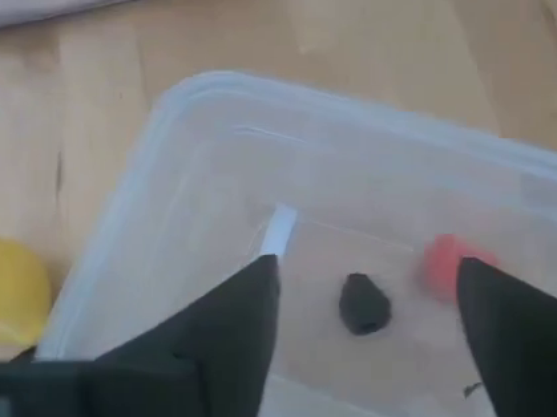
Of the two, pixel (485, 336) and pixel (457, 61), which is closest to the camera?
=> pixel (485, 336)
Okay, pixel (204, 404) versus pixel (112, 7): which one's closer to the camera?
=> pixel (204, 404)
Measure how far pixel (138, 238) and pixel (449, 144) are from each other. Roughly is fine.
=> 10 centimetres
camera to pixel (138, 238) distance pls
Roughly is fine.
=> 14 centimetres
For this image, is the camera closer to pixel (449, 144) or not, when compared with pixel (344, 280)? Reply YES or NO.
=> YES
